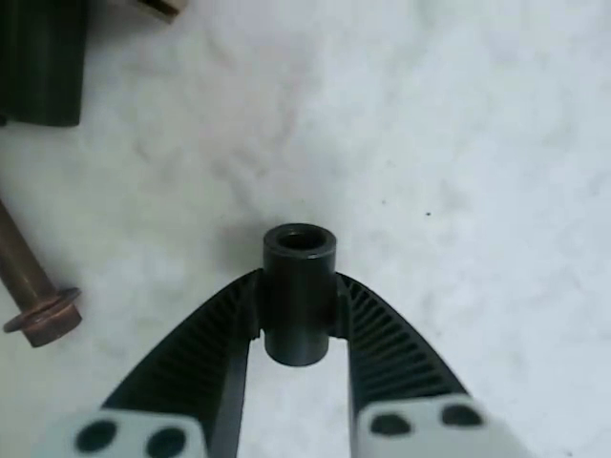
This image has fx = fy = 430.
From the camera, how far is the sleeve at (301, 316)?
about 4.5 in
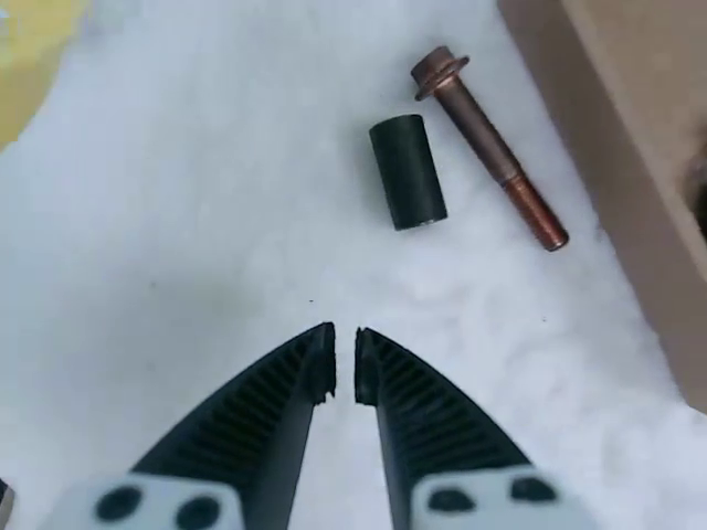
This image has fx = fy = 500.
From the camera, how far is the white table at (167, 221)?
about 6.7 in
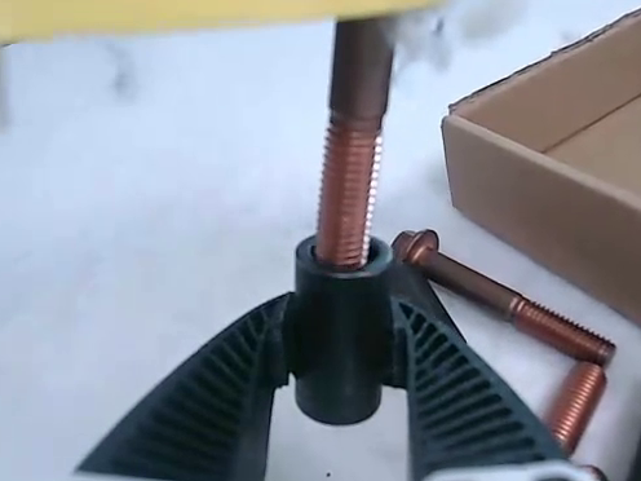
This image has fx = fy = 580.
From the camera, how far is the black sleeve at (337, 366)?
about 4.5 in
